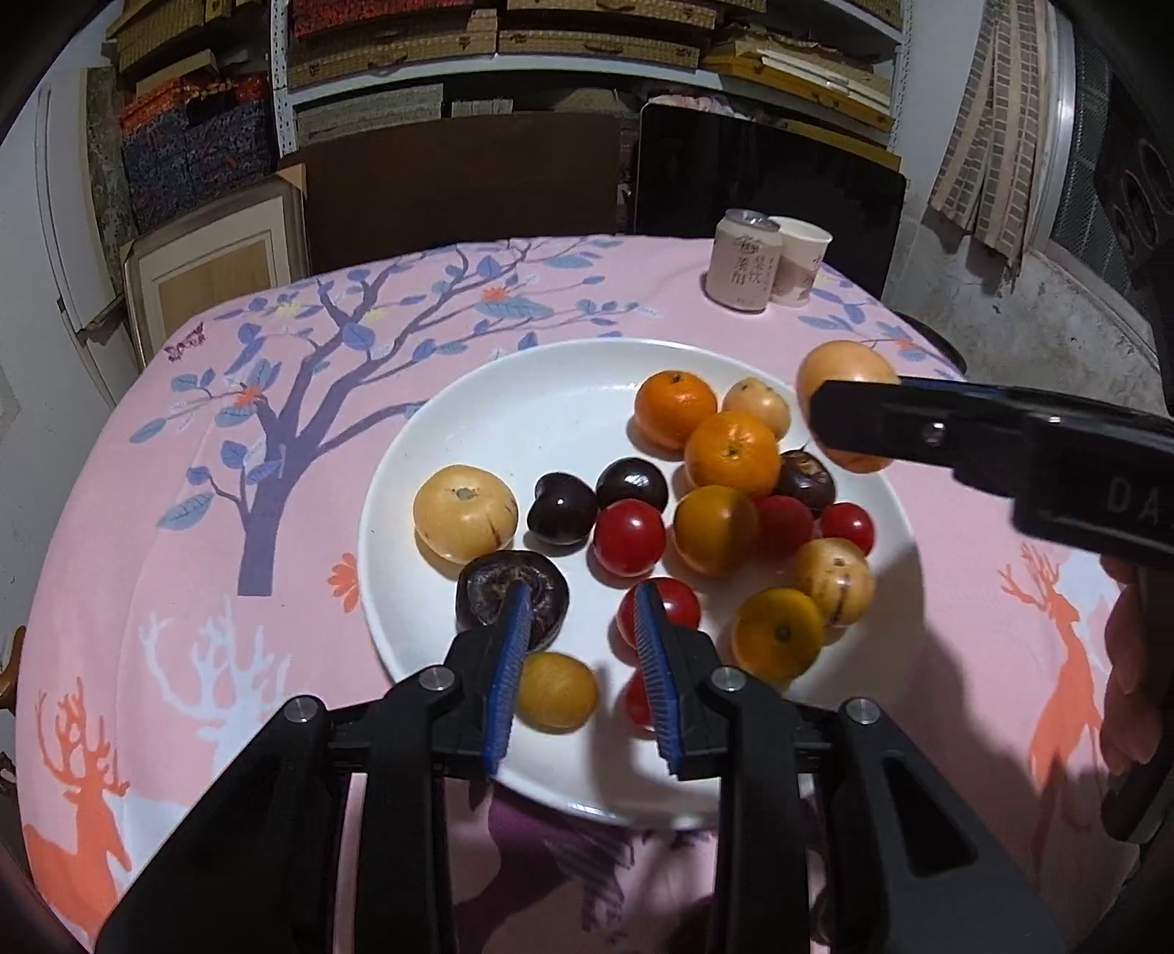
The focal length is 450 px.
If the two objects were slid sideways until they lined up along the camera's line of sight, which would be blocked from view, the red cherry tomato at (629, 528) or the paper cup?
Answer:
the paper cup
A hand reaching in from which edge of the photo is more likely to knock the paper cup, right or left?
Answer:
right
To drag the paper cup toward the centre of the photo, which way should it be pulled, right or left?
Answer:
left
